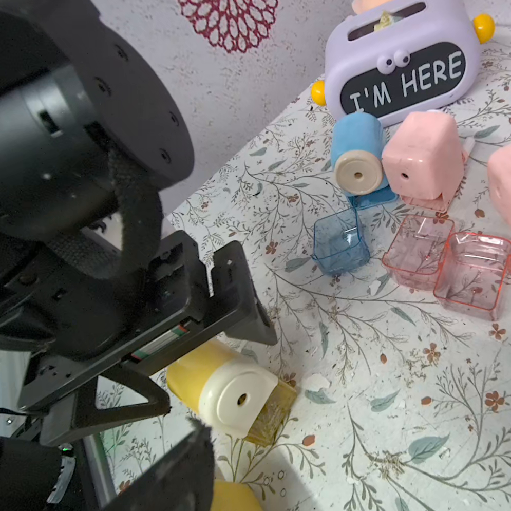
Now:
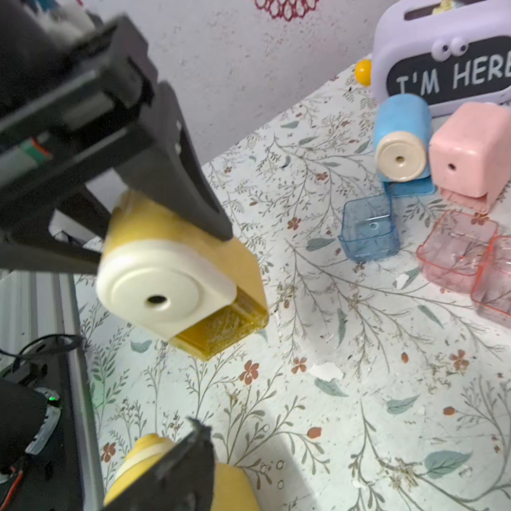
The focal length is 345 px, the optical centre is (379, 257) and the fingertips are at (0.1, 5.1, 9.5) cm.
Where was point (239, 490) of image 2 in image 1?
[245, 502]
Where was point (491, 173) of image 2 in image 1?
[443, 175]
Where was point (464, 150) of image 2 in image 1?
[412, 159]
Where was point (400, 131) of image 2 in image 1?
[353, 150]
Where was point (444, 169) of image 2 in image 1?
[398, 179]
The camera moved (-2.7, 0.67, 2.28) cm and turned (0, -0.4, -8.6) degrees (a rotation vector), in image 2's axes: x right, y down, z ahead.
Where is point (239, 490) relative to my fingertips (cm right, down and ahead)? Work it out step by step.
In image 1: (245, 502)
Lens distortion: small, but non-square pixels can throw off triangulation
Estimated depth ≈ 22.4 cm
Right of the camera ≈ -9.2 cm
Down from the camera ≈ 14.2 cm
From the fingertips = (right, down, depth) − fingertips = (-9.2, 14.2, 22.4) − (0.1, 5.1, 9.5) = (-9.3, 9.1, 12.9) cm
Between the fingers? no
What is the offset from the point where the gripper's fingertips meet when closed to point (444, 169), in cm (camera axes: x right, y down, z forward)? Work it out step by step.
In image 1: (398, 179)
Lens distortion: small
Without the rotation = (398, 179) rotated by (0, 0.4, 8.6) degrees = (412, 183)
Shift in x = 412 − 444 = -32 px
Pixels from centre = 412 − 379 = 33 px
Depth = (focal length × move right − pixels from centre × move ahead) / shift = (345 × (-2.7) − 33 × 2.28) / (-32) = (-931.5 − 75.24) / (-32) = -1006.74 / (-32) = 31.5 cm
Right of the camera ≈ 5.9 cm
Down from the camera ≈ -7.5 cm
From the fingertips = (right, down, depth) − fingertips = (5.9, -7.5, 31.5) − (0.1, 5.1, 9.5) = (5.8, -12.6, 22.0) cm
Between the fingers? no
